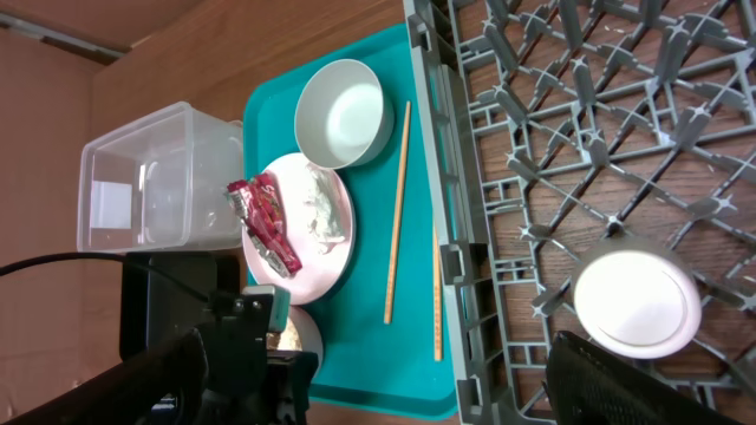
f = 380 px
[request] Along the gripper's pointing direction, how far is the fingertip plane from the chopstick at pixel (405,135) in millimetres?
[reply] 338
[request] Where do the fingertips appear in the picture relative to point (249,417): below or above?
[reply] above
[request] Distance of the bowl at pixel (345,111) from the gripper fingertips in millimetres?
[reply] 394
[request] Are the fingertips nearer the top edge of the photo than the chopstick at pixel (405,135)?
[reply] no
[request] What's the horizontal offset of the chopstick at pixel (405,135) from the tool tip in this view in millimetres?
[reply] right: 31
